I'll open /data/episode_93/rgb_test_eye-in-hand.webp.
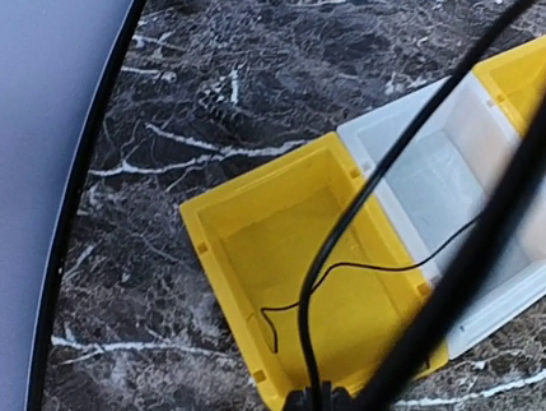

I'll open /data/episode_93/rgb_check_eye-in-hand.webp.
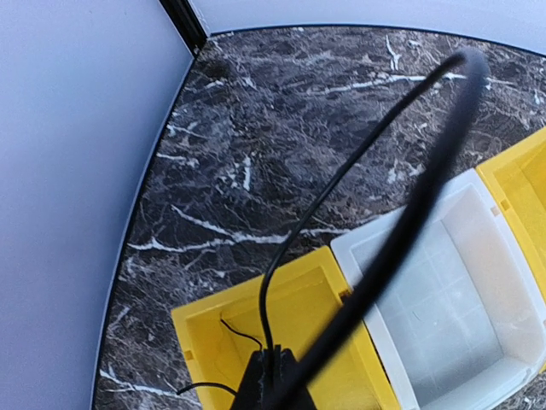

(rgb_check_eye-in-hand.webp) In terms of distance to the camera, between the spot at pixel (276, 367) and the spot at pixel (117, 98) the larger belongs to the spot at pixel (117, 98).
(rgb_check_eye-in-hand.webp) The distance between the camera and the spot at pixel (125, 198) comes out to 37.0 cm.
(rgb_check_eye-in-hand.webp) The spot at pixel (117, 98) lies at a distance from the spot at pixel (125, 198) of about 13.6 cm.
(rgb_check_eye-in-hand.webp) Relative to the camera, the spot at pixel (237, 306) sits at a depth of 20.6 cm.
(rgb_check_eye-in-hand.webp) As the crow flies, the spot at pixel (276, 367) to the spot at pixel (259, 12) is 47.8 cm.
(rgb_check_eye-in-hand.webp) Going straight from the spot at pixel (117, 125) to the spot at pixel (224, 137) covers 15.0 cm.
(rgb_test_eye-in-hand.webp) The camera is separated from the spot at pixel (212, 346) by 33.8 cm.
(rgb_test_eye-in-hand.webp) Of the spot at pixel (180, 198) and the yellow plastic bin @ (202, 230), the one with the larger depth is the spot at pixel (180, 198).
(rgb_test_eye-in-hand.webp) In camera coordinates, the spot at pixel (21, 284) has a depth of 36.8 cm.
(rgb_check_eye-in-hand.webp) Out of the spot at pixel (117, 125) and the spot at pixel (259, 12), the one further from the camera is the spot at pixel (259, 12).
